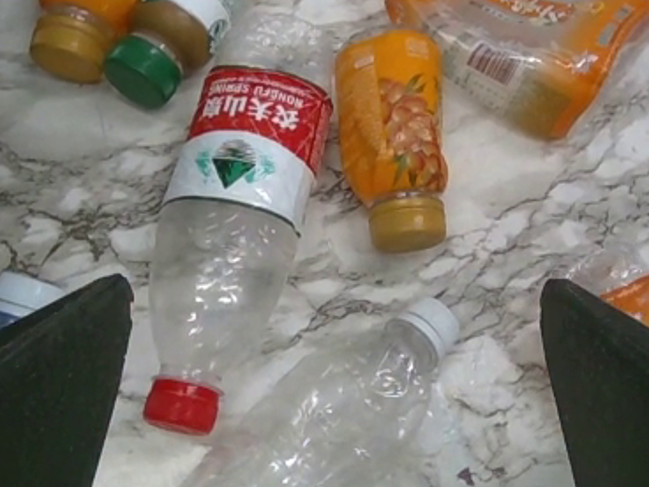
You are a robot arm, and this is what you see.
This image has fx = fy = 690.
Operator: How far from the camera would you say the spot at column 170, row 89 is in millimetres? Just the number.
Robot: 381
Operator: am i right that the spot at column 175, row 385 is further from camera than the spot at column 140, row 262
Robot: No
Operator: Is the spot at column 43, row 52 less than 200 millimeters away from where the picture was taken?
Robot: No
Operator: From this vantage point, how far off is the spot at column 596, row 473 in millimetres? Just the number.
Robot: 113
